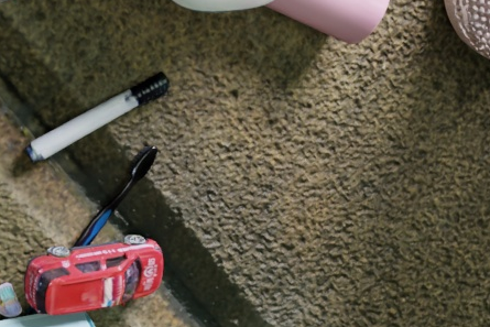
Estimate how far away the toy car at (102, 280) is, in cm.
83.0
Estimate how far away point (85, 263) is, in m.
0.84
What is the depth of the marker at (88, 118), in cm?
82.3
